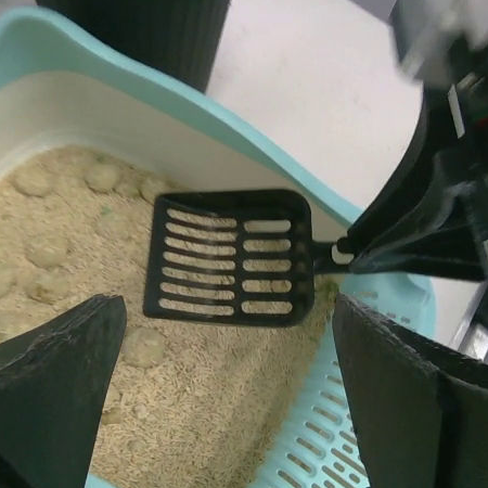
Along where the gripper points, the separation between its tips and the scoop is 11.5 cm.
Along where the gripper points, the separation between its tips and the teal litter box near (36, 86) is 29.2 cm.
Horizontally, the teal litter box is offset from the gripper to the left.
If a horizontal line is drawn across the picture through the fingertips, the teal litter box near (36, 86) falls above it.
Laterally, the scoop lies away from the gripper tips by 0.8 cm right.
